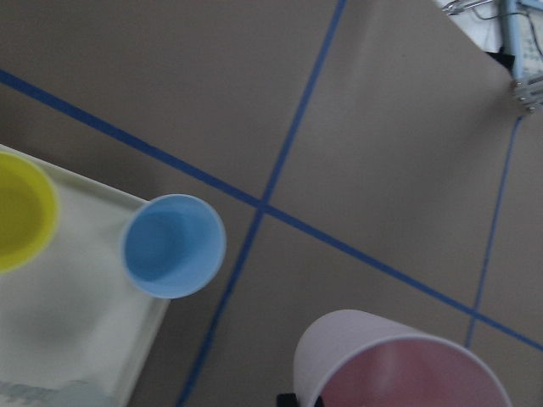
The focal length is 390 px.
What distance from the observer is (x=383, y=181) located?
51.7 cm

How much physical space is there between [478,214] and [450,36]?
0.28m

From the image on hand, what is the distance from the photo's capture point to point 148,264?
35.8 cm

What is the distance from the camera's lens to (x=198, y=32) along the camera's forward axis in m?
0.40

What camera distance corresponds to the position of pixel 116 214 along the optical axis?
34.8 cm

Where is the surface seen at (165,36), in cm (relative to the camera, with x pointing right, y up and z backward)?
(-10.3, 16.5, -38.4)

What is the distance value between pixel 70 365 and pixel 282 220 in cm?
23.9

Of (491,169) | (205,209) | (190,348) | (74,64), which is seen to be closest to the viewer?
(205,209)

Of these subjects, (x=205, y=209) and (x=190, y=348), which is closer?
(x=205, y=209)

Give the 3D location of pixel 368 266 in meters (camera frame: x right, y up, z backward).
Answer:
(0.122, -0.077, -0.496)

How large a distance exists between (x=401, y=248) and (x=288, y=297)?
0.18 metres

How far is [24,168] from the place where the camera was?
25.3 cm

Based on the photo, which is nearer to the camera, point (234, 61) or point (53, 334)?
point (53, 334)

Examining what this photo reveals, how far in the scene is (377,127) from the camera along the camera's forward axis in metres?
0.52

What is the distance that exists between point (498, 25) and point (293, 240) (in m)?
0.76

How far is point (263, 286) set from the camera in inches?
16.56

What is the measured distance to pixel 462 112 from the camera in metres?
0.61

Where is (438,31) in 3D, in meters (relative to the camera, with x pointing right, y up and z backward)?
(0.250, 0.262, -0.592)

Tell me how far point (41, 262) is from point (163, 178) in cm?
12.3

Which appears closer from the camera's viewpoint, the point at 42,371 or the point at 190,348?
the point at 42,371

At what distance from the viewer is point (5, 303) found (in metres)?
0.30

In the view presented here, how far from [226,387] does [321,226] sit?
0.658 ft

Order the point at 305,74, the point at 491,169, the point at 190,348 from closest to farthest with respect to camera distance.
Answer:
the point at 190,348 < the point at 305,74 < the point at 491,169
